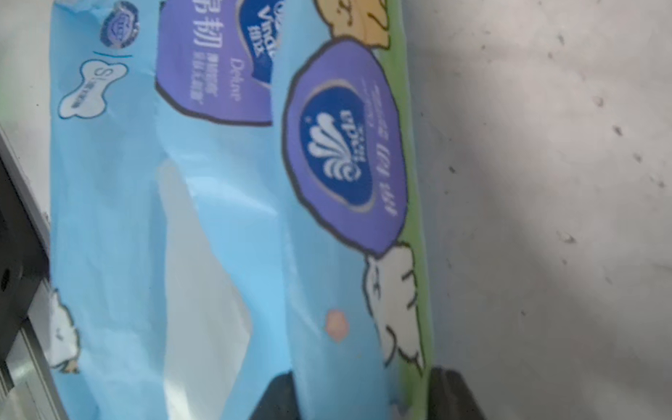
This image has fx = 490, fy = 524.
(1) Determine whether pixel (71, 155) or pixel (669, 248) is closer to the camera.
Solution: Pixel (669, 248).
(2) depth of pixel (103, 320)
Answer in centimetres.
Solution: 14.4 cm.
(3) I want to know how far pixel (546, 128) is from the camera. Answer in centimetres.
Solution: 10.3 cm.
(4) How far is pixel (84, 318) from me, looking through this camera, in centimetres?
Solution: 14.5 cm.
(5) Pixel (324, 401) — depth, in centimetres?
Solution: 8.2 cm.
(6) Let me know the depth of pixel (597, 219). Answer in centimetres.
Solution: 9.8 cm.
